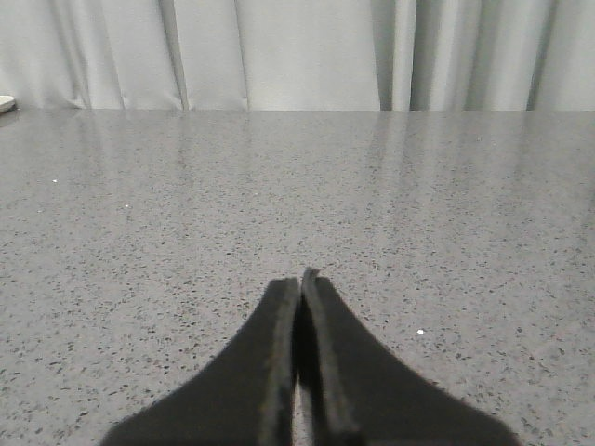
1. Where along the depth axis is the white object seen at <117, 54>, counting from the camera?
0.637 m
